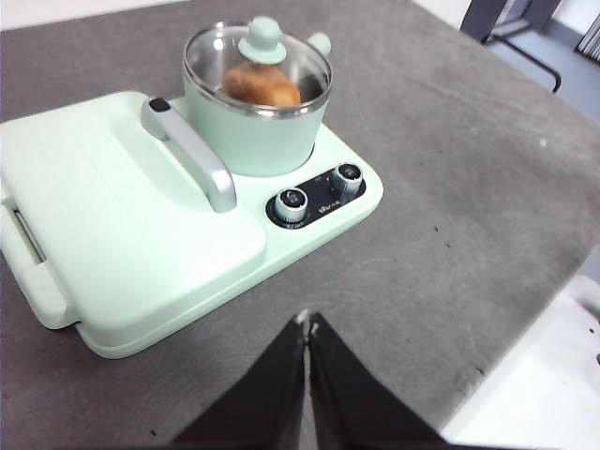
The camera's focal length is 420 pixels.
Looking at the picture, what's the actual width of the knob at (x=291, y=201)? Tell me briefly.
Probably around 3.2 cm.

